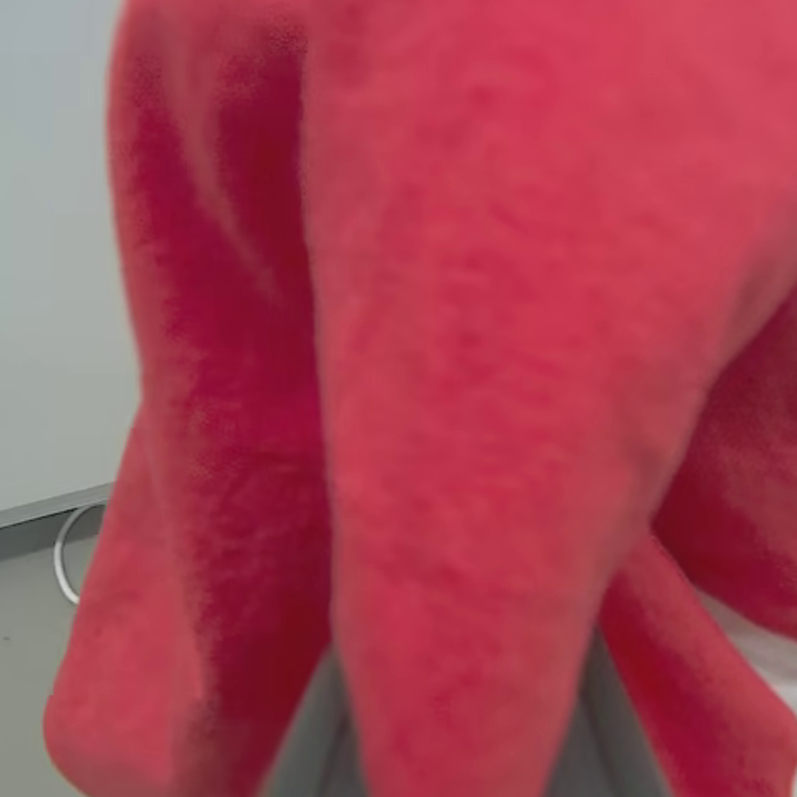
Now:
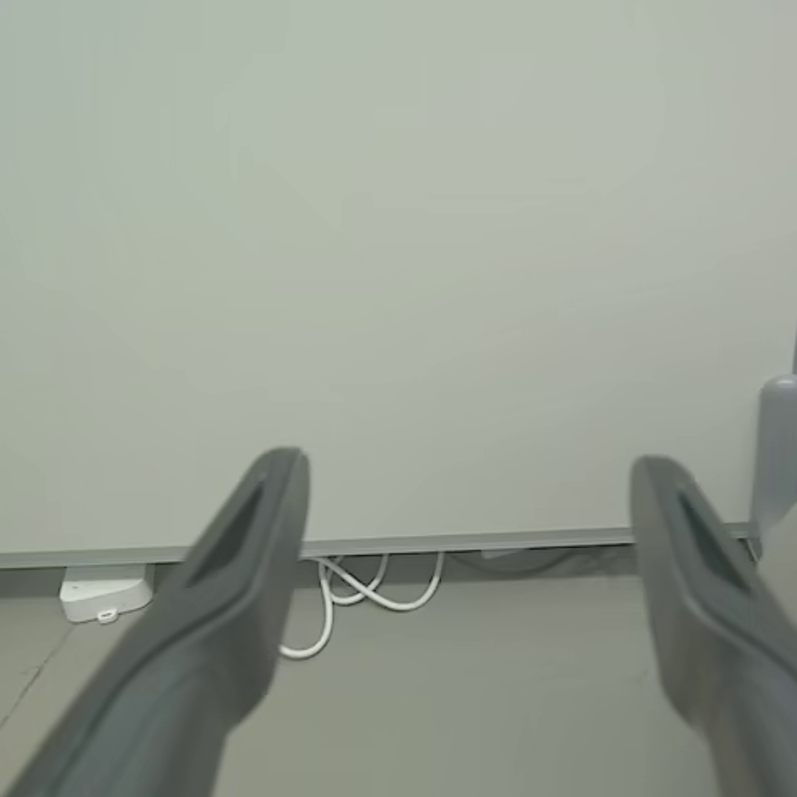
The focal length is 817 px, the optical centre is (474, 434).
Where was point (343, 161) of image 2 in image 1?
out of view
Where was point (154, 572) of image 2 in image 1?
out of view
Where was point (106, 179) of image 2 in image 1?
out of view
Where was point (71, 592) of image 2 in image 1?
out of view
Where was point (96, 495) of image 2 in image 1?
out of view
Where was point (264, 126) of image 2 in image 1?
out of view
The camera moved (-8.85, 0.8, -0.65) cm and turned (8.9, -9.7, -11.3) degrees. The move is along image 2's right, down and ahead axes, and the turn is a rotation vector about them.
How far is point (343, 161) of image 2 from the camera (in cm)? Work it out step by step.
Same point in image 1: out of view, so can't triangulate
Estimated depth: about 64.8 cm
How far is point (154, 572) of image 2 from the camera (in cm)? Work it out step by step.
Same point in image 1: out of view, so can't triangulate
Estimated depth: about 96.5 cm
